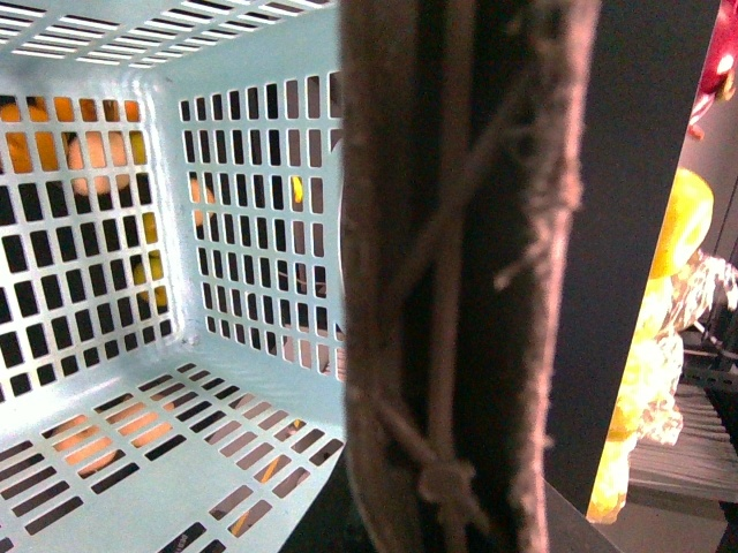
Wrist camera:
Comparing pixel <134, 205> and pixel <248, 234>, the smaller distance from the camera belongs to pixel <134, 205>.
Going straight from pixel <232, 171> to pixel <248, 234> covers 0.065 m.
As far as I can tell, pixel <232, 171> is 0.310 m from the camera.
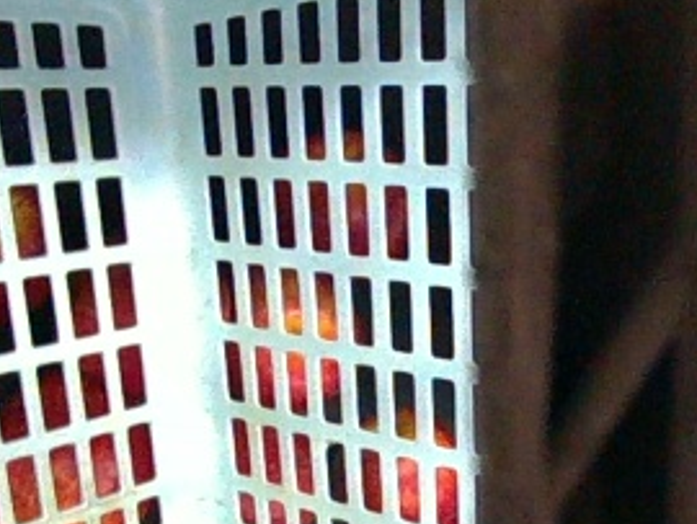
Going straight from pixel <189, 58> to pixel <434, 367> covers 0.125 m.
As far as I can tell, pixel <29, 416> is 0.337 m from the camera.
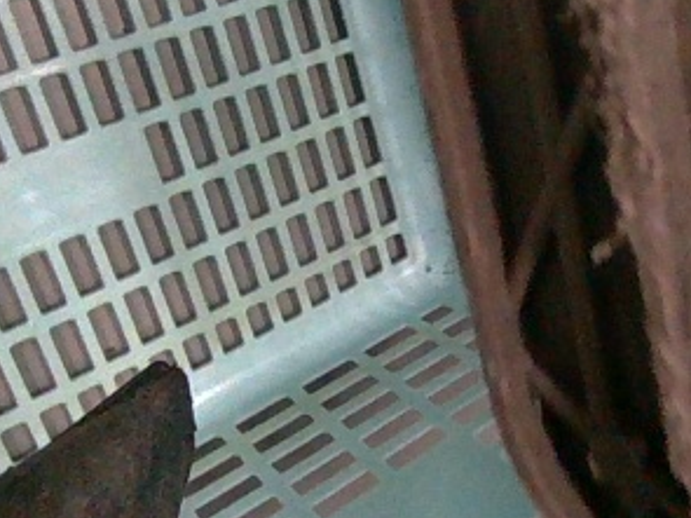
Going straight from pixel <254, 458> to pixel <378, 476> covers 0.050 m.
As far as I can tell, pixel <254, 458> is 0.350 m from the camera.
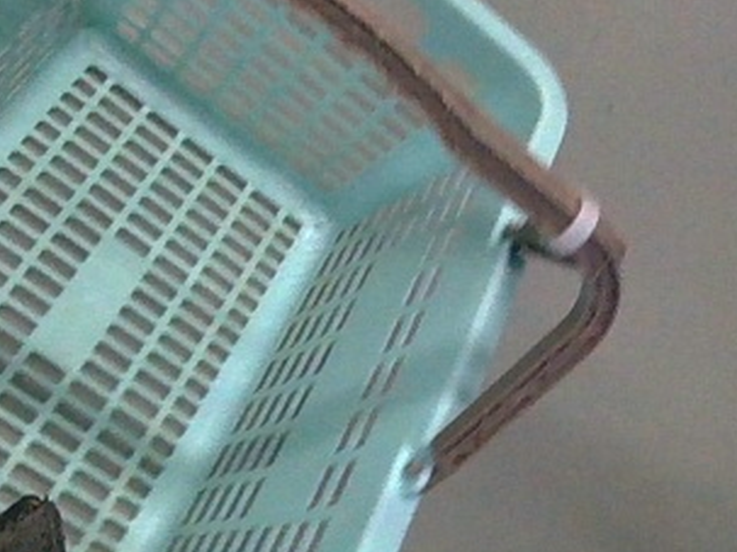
Going straight from pixel <244, 314> to pixel <105, 37> covers 0.188 m.
As far as I can tell, pixel <259, 288> is 0.609 m from the camera.
